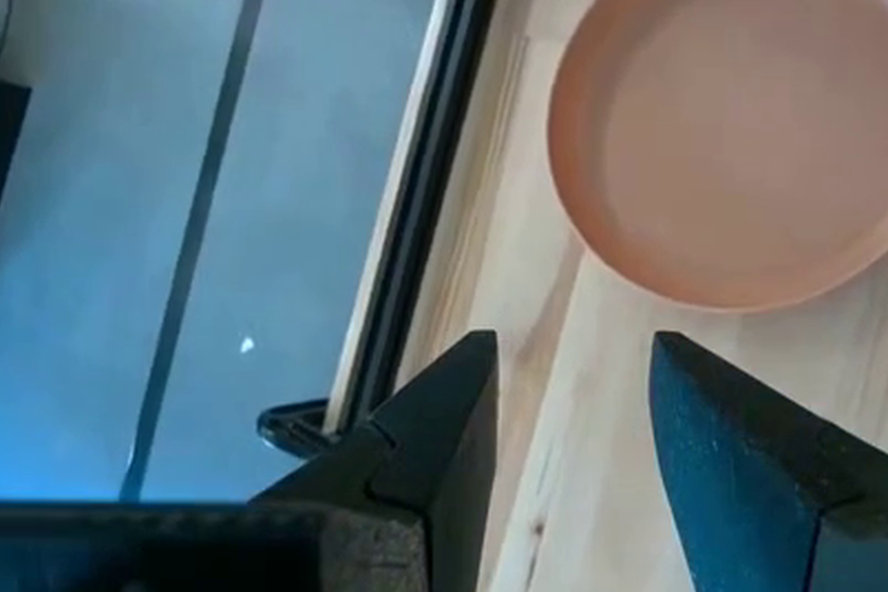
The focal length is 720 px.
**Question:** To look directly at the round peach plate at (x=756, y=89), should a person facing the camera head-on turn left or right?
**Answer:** left

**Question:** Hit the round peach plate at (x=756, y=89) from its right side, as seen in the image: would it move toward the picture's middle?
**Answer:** yes

